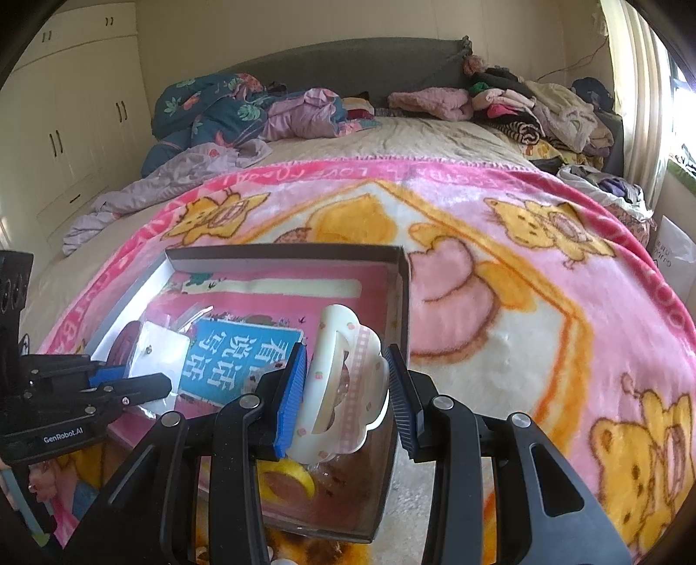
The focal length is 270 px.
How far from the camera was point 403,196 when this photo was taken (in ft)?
1.361

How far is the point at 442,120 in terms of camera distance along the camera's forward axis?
1157 mm

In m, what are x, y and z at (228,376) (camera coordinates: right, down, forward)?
(-0.093, 0.072, 0.189)

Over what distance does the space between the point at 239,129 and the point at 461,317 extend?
1176mm

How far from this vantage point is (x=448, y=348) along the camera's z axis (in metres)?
0.194

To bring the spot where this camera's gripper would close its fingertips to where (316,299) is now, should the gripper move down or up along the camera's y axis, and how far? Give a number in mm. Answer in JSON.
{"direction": "up", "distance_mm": 24}

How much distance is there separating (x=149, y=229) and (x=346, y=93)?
1.625 meters

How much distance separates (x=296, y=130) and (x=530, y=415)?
1232 mm

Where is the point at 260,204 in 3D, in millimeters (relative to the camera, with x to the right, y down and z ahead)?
(-152, -144, 445)

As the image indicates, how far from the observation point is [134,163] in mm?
1774

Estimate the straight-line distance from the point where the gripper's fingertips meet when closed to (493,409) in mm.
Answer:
112

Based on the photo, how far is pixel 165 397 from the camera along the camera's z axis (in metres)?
0.141

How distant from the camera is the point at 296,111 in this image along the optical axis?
980 millimetres

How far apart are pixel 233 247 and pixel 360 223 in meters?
0.167

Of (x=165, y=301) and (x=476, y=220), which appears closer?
(x=165, y=301)

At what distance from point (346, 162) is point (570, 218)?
19.15 inches

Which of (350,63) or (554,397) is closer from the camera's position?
(554,397)

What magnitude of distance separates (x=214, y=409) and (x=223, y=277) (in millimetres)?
168

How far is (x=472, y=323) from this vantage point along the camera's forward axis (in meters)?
0.207

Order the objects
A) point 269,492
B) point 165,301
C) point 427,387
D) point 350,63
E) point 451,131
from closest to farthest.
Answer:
point 427,387
point 269,492
point 165,301
point 451,131
point 350,63

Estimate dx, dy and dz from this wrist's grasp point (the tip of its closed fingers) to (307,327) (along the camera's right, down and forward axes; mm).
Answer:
(-33, -1, 95)

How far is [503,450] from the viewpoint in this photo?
61 millimetres

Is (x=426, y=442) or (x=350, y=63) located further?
(x=350, y=63)

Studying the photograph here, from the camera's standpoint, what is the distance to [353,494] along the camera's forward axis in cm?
11.5

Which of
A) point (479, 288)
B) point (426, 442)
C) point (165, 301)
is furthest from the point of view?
point (165, 301)

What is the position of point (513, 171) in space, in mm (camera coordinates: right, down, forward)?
(390, -266, 490)

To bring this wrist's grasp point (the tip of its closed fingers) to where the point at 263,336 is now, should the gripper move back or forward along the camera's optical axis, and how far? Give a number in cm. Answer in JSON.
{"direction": "forward", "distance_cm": 9.2}
